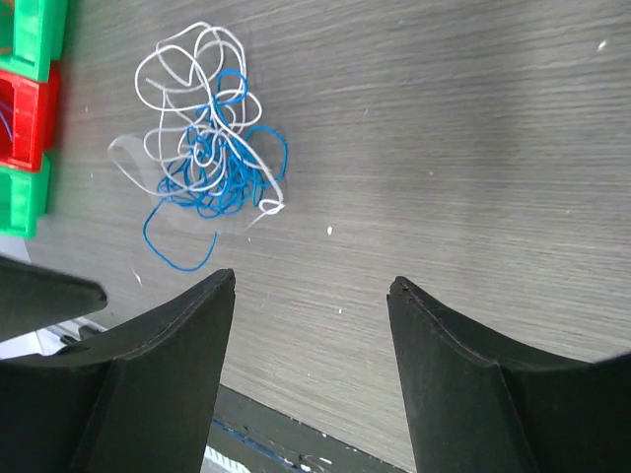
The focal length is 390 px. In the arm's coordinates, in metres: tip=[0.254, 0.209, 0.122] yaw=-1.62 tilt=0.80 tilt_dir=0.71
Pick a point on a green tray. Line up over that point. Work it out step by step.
Green tray: at (32, 29)
Going straight down, the gripper lands at: (415, 220)
Error right in the picture: about -0.341 m
Error up in the picture: about 0.128 m
Picture right, in the arm's axes = (cos(yaw), sin(yaw)) = (cos(-1.62), sin(-1.62)) = (-0.049, -0.999)
Picture up, in the arm's axes = (-sin(yaw), cos(yaw)) = (0.999, -0.049)
Move = error right * picture right + error up * picture up = -0.341 * (-0.049, -0.999) + 0.128 * (0.999, -0.049) = (0.145, 0.334) m
New position = tip + move = (0.254, 0.209) + (0.145, 0.334) = (0.399, 0.543) m
Distance to move = sqrt(0.145^2 + 0.334^2) = 0.364 m
Lined up before moving (within 0.02 m)? 0.364 >= 0.02, so no
